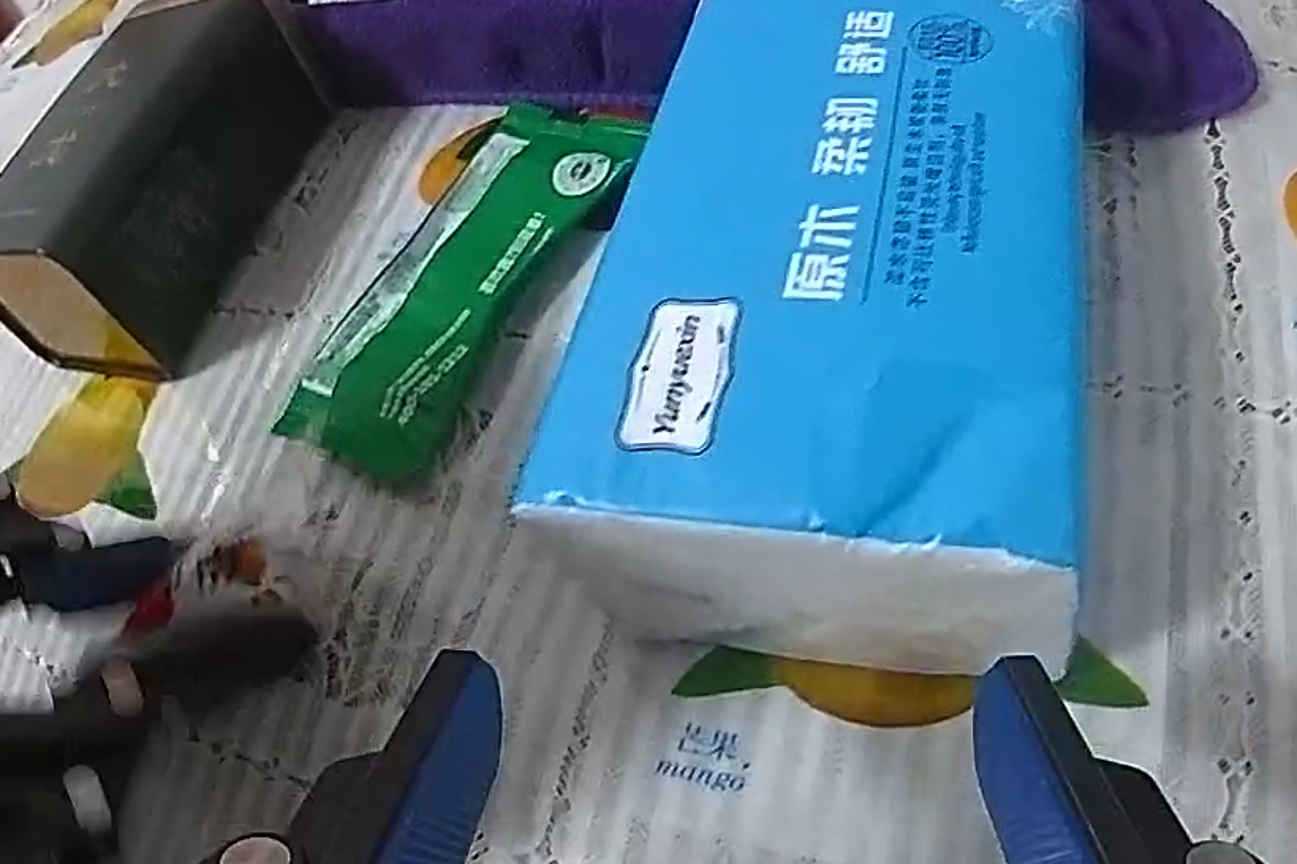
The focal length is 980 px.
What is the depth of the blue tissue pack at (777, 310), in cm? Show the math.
Real size ≈ 8.4 cm
Endpoints: (585, 296), (1087, 333)
Size in pixels = √((1087 - 585)² + (333 - 296)²) = 503 px
Depth = focal length × real size / size in pixels = 980 × 8.4 / 503 = 16.4 cm
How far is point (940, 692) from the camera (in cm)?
17.4
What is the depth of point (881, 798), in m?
0.165
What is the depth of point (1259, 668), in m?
0.163
